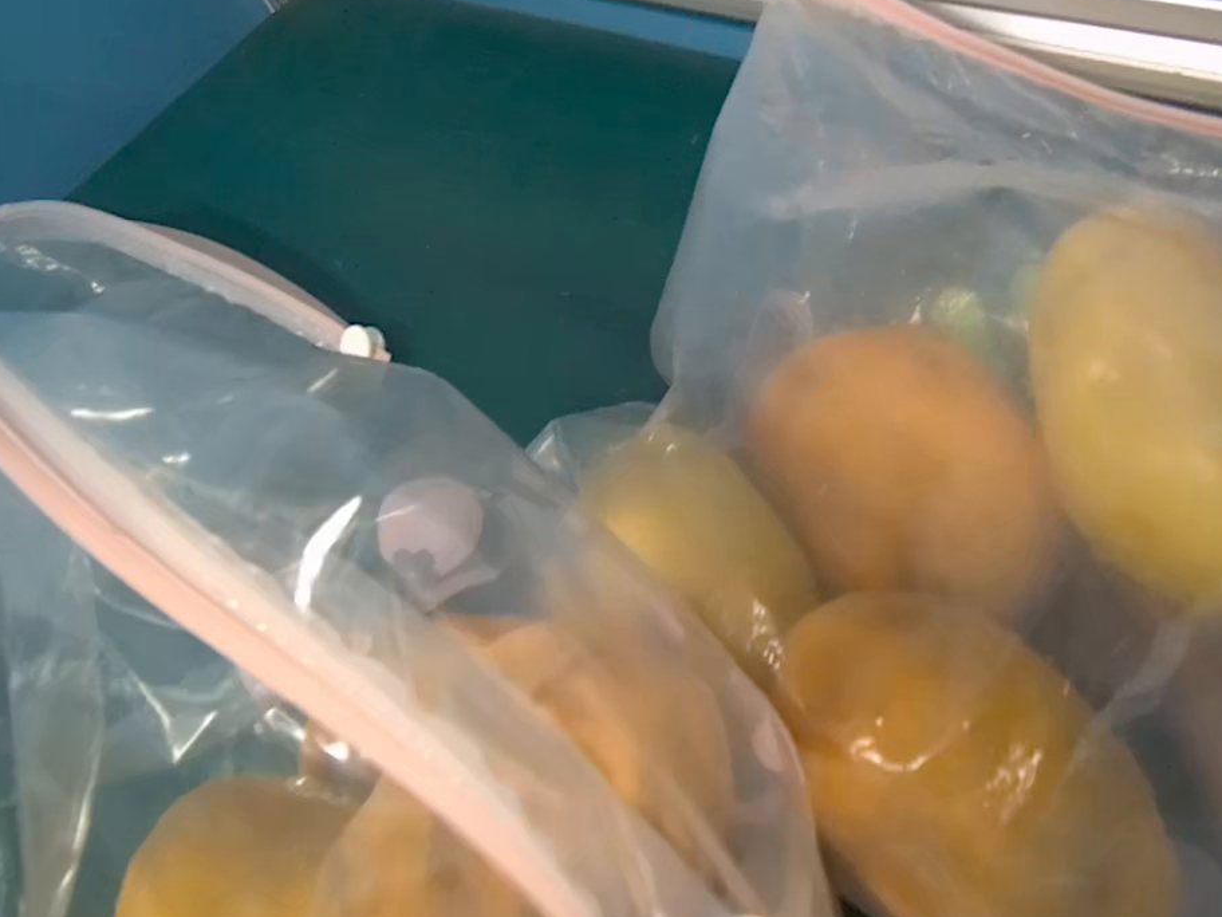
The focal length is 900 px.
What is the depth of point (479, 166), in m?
0.43
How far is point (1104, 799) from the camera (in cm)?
17.1
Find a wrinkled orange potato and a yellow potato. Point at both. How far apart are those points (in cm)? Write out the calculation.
Wrinkled orange potato: pixel (988, 819), depth ≈ 16.7 cm
Yellow potato: pixel (1194, 451), depth ≈ 18.0 cm
Gap across the image ≈ 7.8 cm
Depth gap = 18.0 - 16.7 = 1.3 cm
Total distance = √(gap across the image² + depth gap²) = √(7.8² + 1.3²) = 7.9 cm
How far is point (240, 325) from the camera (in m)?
0.36
